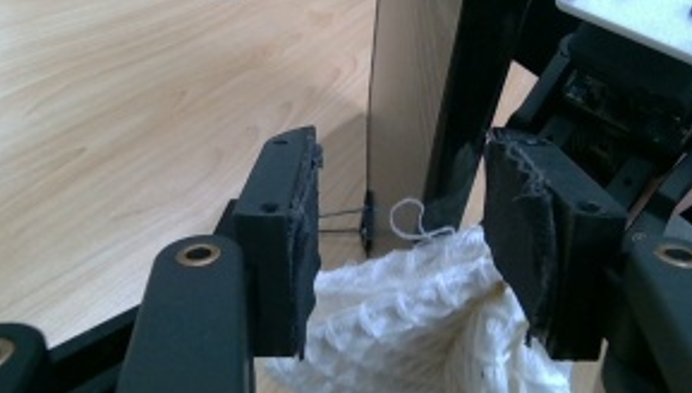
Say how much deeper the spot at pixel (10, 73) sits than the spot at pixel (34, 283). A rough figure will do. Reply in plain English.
Relative to the camera, the spot at pixel (10, 73) is deeper than the spot at pixel (34, 283) by 8 centimeters.

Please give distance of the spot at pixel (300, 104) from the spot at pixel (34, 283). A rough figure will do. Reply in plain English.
distance from the spot at pixel (300, 104) to the spot at pixel (34, 283) is roughly 26 centimeters

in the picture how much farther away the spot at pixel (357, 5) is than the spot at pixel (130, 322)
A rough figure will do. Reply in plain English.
The difference in camera distance, the spot at pixel (357, 5) minus the spot at pixel (130, 322), is 54 centimeters.

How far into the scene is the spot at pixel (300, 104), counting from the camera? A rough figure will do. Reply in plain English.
The spot at pixel (300, 104) sits 47 centimeters from the camera.

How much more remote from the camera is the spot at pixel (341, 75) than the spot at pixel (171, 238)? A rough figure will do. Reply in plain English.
Depth-wise, the spot at pixel (341, 75) exceeds the spot at pixel (171, 238) by 17 centimeters.

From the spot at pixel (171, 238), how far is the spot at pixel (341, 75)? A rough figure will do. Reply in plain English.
The straight-line distance between the spot at pixel (171, 238) and the spot at pixel (341, 75) is 25 centimeters.

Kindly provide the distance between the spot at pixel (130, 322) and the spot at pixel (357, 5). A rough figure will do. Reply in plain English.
The spot at pixel (130, 322) and the spot at pixel (357, 5) sit about 60 centimeters from each other.

